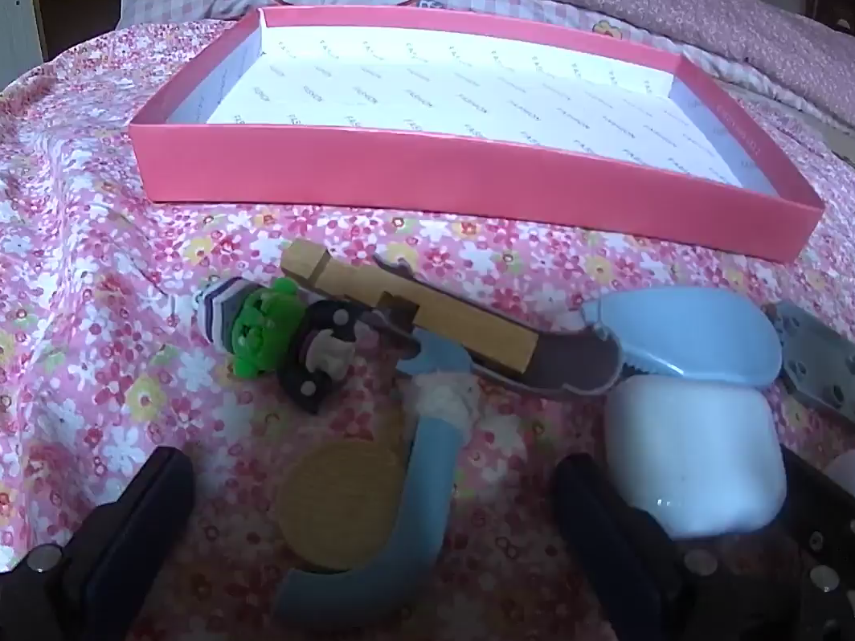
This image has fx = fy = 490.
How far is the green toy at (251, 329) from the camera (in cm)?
12.9
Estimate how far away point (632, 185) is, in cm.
14.4
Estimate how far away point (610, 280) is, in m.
0.152
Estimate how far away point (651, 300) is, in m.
0.132
